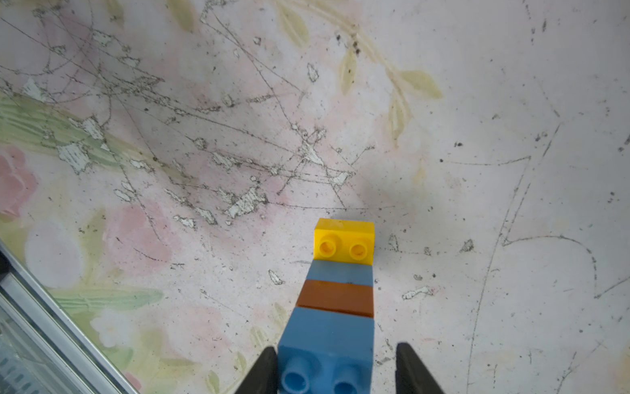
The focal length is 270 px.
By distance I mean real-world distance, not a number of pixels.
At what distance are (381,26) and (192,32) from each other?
0.412 ft

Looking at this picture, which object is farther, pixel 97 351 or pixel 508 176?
pixel 97 351

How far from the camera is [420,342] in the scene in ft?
0.673

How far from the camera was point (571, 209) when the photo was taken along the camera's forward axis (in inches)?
6.44

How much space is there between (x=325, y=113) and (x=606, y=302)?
0.227m

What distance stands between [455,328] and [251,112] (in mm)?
211

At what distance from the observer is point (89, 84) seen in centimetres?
21.9

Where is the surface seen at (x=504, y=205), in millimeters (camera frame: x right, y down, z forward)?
(126, 6, 172)

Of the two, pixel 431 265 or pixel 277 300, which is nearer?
pixel 431 265

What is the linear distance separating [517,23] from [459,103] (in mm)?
48

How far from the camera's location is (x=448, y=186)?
6.98 inches

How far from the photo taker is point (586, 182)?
0.159 m

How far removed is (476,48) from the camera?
0.519ft

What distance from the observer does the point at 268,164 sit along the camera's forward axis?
0.201 m

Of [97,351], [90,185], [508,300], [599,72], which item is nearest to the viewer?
[599,72]

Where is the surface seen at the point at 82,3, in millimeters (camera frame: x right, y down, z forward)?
(-162, -126, 206)

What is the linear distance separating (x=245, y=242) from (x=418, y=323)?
147 mm

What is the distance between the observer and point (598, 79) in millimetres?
148

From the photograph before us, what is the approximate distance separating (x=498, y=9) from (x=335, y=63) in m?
0.097

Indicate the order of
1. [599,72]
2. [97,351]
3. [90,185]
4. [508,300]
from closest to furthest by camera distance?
[599,72]
[508,300]
[90,185]
[97,351]

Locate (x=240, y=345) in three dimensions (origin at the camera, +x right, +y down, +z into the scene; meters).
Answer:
(-0.065, 0.124, 0.242)

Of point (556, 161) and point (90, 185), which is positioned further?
point (90, 185)

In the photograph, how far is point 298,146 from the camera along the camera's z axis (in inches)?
7.63
